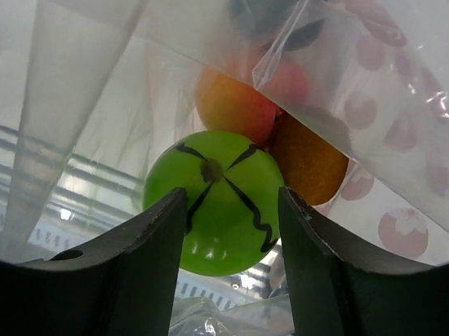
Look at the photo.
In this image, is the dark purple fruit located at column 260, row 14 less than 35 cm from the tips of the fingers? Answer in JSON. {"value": true}
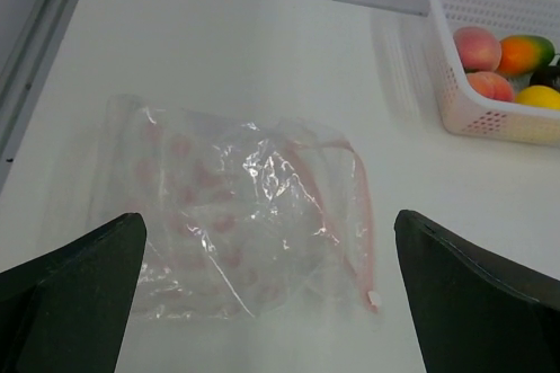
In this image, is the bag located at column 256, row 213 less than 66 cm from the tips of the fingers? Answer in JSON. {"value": true}
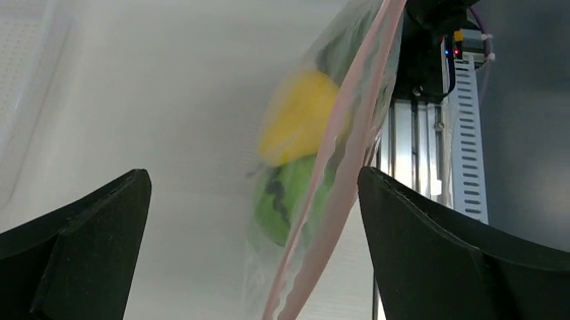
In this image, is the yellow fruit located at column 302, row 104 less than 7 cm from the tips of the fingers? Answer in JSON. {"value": false}
